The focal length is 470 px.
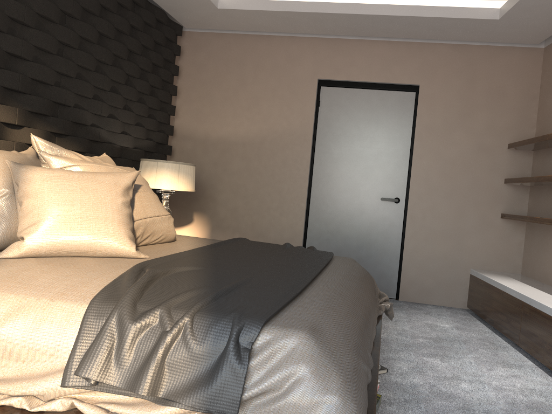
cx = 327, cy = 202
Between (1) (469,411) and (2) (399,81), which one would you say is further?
(2) (399,81)

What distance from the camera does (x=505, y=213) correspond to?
175 inches

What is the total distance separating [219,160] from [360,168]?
4.75ft

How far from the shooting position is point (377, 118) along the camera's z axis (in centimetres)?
467

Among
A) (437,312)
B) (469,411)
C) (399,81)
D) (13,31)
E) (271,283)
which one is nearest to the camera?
(271,283)

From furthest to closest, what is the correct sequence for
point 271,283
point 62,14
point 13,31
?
1. point 62,14
2. point 13,31
3. point 271,283

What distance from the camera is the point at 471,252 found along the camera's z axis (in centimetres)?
449

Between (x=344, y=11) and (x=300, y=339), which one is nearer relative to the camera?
(x=300, y=339)

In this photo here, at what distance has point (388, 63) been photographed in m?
4.60

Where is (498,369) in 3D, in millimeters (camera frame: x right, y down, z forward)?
(1038, 1018, 2886)

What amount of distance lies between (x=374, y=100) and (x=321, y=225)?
1345 mm

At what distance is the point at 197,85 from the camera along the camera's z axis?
489 cm

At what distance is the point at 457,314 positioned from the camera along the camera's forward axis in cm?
424

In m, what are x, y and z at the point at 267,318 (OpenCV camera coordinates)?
(-0.18, 0.34, 1.41)

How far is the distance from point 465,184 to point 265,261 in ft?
9.35

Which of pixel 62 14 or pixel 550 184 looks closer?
pixel 62 14

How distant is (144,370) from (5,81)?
2.23 m

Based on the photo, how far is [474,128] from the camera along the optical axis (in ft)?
14.7

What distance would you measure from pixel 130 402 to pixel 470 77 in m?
4.06

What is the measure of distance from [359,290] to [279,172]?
8.98ft

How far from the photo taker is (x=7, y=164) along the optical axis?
1.97 m

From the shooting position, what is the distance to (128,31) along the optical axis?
3845mm

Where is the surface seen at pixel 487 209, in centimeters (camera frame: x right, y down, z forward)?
(150, 7, 447)
